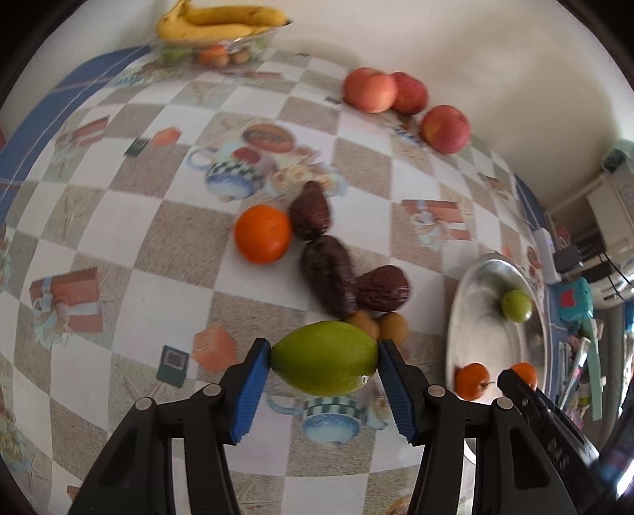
**Question:** In this picture, how far from the camera is the green fruit near x=324, y=357?
**Answer:** 10cm

**Question:** Which of pixel x=272, y=364 and pixel x=225, y=248 is at the greater distance from the camera?
**Answer:** pixel x=225, y=248

**Question:** How far into the scene is pixel x=254, y=328, counting from the camera?
**Answer:** 15cm

**Question:** Depth estimate for pixel x=196, y=346, please.
**Answer:** 14cm

**Question:** Check the photo: how much farther is pixel x=505, y=186 than pixel x=298, y=173?
**Answer:** 16cm

